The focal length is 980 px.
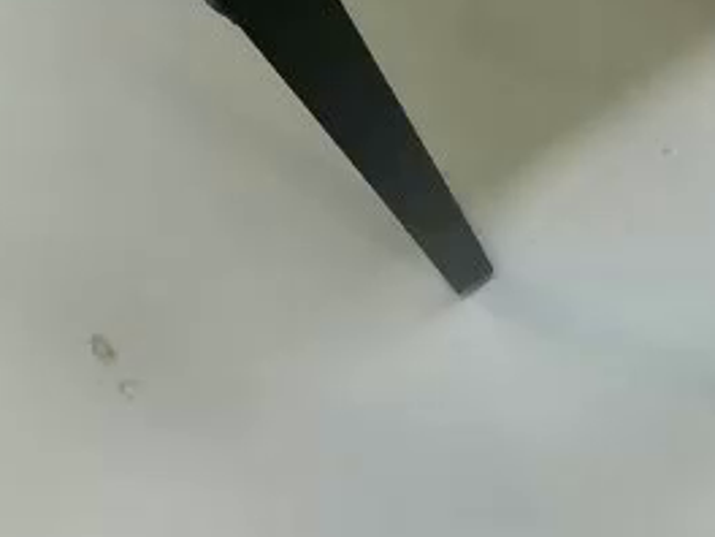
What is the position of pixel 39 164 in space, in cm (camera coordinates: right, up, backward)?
(-9.8, 3.4, -29.1)

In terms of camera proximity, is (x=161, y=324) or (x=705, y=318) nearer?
(x=705, y=318)

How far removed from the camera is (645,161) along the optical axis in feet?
0.818

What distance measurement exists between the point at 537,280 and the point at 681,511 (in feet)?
0.227

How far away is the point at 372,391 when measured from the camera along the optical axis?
25.1 centimetres

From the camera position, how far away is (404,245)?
0.258 meters

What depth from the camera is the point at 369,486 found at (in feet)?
0.806

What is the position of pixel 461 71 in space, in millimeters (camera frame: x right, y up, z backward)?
(28, 54, -265)

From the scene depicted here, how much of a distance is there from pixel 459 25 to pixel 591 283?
0.269 feet

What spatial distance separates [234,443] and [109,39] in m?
0.132

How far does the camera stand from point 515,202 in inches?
10.00

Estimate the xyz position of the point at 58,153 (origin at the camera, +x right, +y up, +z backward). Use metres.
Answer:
(-0.092, 0.037, -0.290)

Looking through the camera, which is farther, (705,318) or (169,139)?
(169,139)

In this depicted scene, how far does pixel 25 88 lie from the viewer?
0.982 ft

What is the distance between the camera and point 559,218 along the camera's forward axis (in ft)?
0.822

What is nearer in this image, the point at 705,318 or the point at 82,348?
the point at 705,318

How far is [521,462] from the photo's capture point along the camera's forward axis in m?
0.238

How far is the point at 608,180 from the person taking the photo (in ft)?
0.821

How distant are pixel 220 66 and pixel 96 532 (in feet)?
0.452

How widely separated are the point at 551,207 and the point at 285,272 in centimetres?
7.3

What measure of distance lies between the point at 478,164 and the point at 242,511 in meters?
0.111
